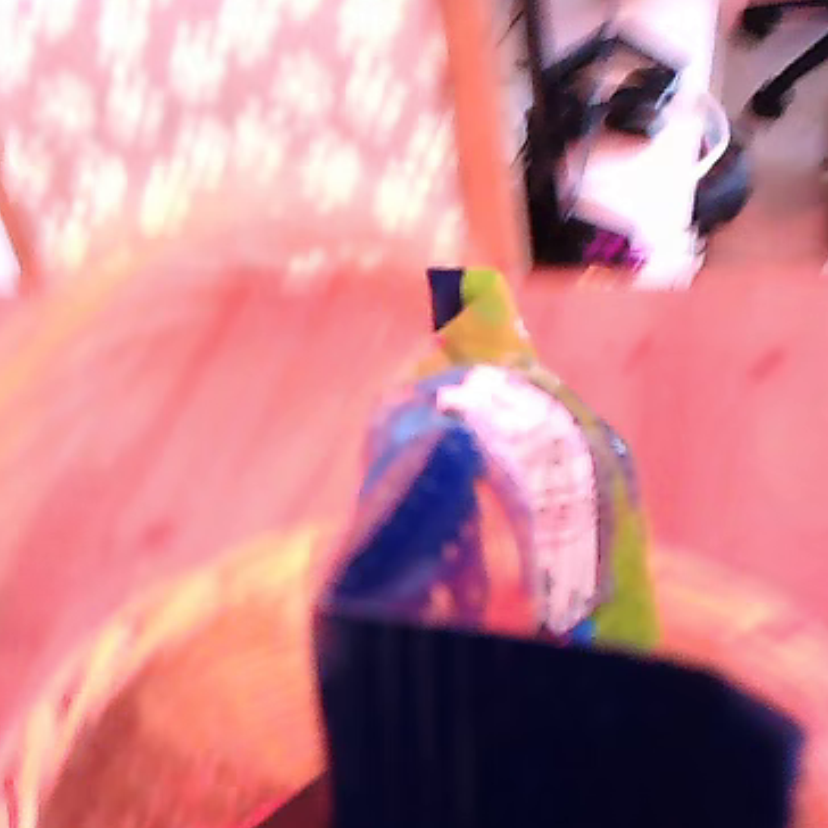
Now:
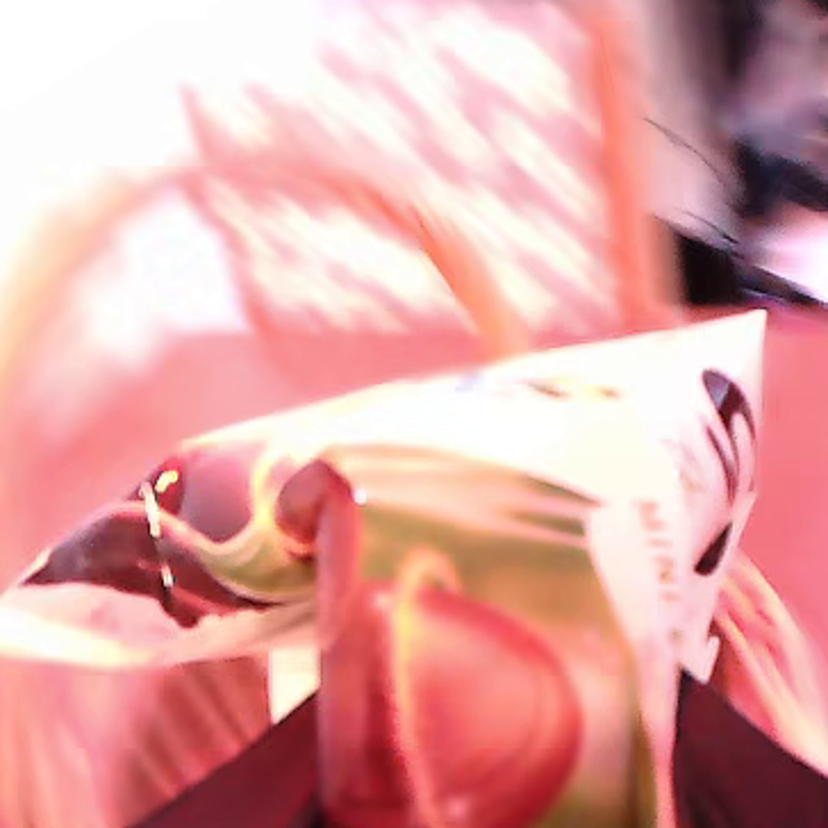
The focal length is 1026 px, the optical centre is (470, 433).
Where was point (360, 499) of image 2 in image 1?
moved
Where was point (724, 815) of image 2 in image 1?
on the gripper
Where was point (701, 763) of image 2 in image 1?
on the gripper
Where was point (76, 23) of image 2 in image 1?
out of view
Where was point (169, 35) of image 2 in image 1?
out of view
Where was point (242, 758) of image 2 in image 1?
on the gripper
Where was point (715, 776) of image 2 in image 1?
on the gripper
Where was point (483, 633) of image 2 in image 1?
out of view
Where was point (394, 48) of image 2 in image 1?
out of view
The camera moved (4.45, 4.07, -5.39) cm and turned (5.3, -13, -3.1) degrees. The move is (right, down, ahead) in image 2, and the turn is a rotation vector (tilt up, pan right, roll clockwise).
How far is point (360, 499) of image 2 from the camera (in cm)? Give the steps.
In image 1: it moved, so can't triangulate
Depth by eye ~ 9.4 cm
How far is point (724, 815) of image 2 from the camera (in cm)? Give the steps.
In image 1: it moves with the camera, so can't triangulate
Depth by eye ~ 8.5 cm
